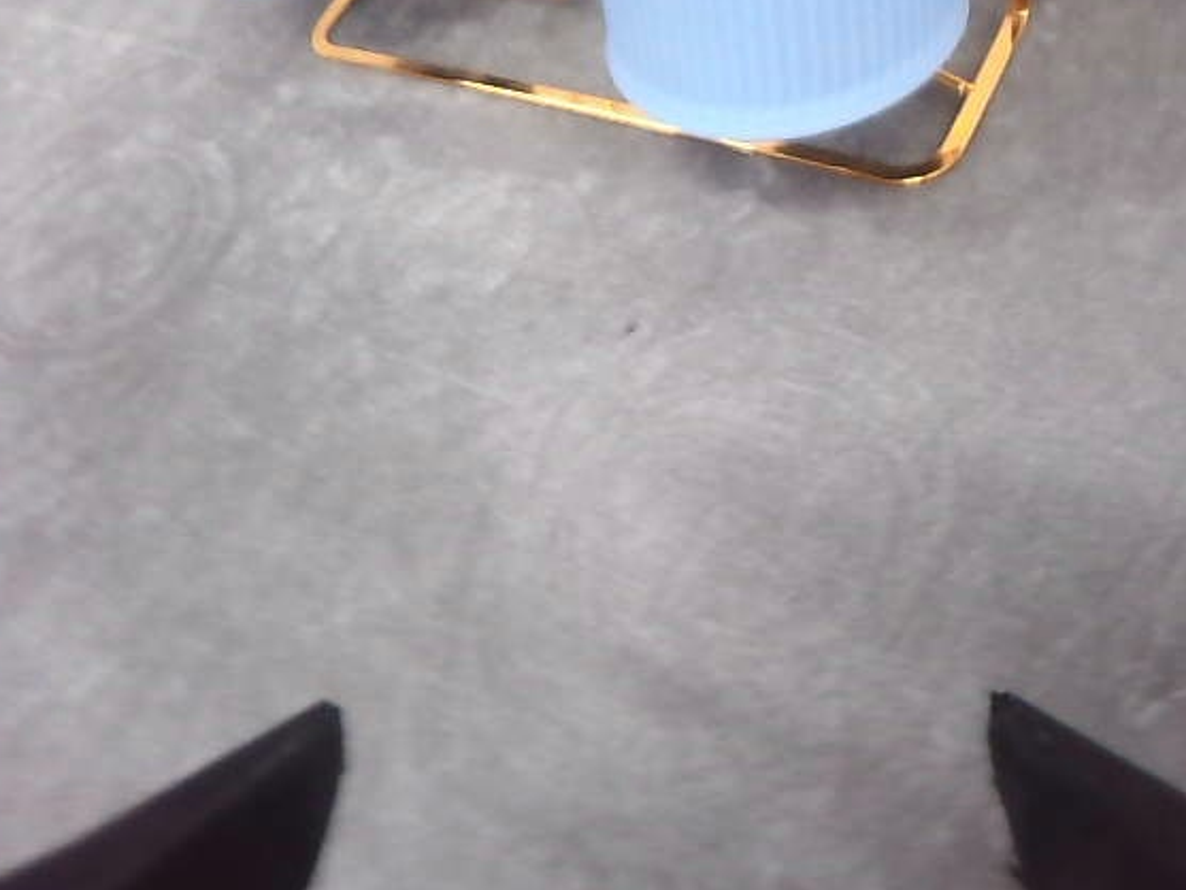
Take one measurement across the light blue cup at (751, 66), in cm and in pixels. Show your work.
Actual span ≈ 7.2 cm
Edges: (610, 66), (940, 66)
Span in pixels = 940 − 610 = 330 px
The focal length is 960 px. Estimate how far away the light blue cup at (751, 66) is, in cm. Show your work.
Depth = focal length × actual span ÷ span in pixels = 960 × 7.2 ÷ 330 = 20.9 cm
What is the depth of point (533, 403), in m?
0.242
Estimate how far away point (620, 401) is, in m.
0.235
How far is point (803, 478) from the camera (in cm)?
21.4
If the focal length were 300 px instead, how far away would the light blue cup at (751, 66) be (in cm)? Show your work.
Depth = focal length × actual span ÷ span in pixels = 300 × 7.2 ÷ 330 = 6.5 cm
